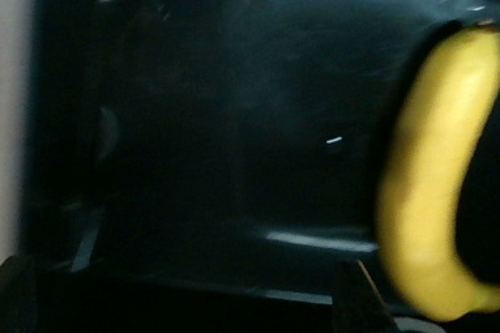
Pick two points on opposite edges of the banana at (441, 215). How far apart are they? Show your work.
Real size ≈ 16.7 cm
Edge pixels: (438, 43), (444, 321)
Apparent size = √((444 − 438)² + (321 − 43)²) = 278 px
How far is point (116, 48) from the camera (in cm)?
29.5
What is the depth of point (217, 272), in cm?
33.6
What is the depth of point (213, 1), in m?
0.290
